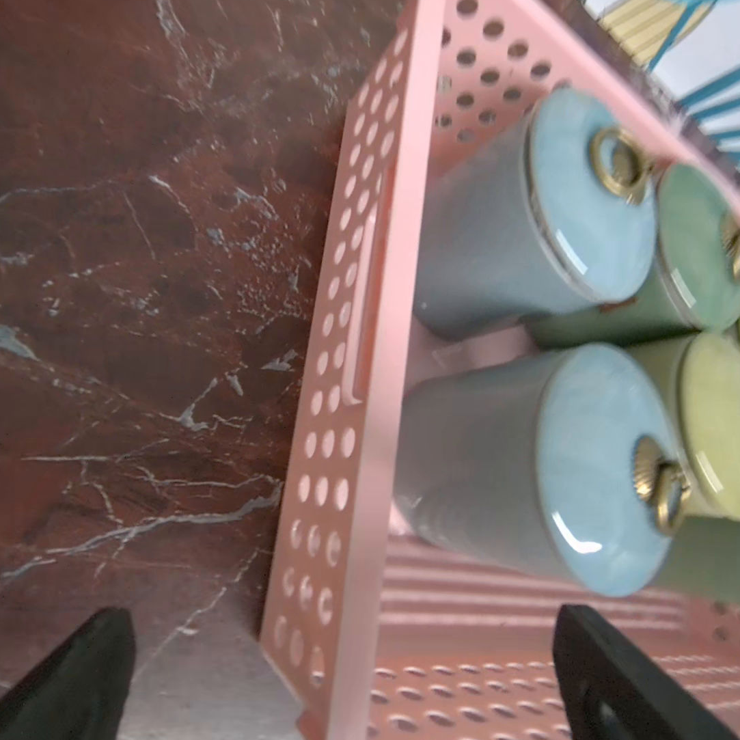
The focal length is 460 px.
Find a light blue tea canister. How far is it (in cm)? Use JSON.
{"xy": [541, 482], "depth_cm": 14.2}
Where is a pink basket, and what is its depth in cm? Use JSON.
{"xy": [404, 635], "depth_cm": 20.3}
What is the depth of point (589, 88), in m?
0.208
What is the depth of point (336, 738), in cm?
9.9
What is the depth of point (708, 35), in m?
0.422
